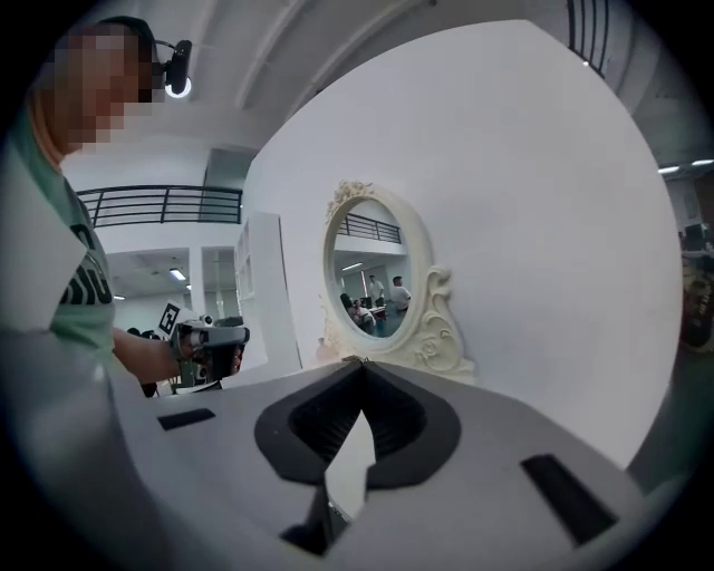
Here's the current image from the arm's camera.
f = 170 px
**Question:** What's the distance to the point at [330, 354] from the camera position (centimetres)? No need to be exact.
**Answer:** 80 cm

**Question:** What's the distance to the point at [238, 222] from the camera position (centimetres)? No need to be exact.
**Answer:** 303 cm

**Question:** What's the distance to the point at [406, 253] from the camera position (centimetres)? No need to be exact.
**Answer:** 53 cm

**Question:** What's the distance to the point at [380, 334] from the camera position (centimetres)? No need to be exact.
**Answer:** 64 cm

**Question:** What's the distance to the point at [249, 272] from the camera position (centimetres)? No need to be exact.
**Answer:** 126 cm

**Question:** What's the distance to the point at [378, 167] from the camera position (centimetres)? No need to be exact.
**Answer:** 55 cm

